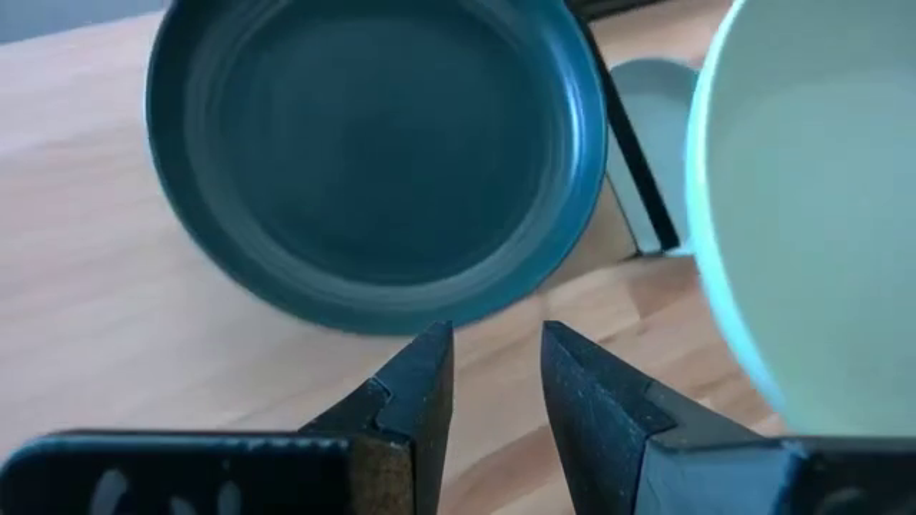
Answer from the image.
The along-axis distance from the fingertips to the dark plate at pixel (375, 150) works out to 12.3 cm.
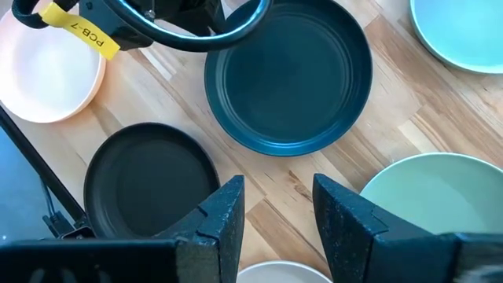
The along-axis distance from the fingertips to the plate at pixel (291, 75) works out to 23.8 cm.
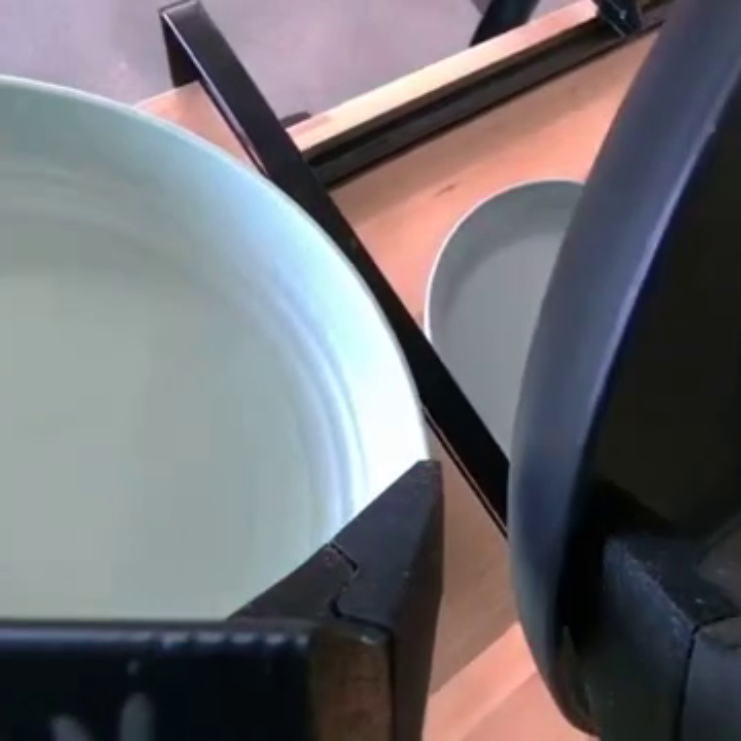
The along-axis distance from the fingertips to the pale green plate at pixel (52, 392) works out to 5.4 cm.
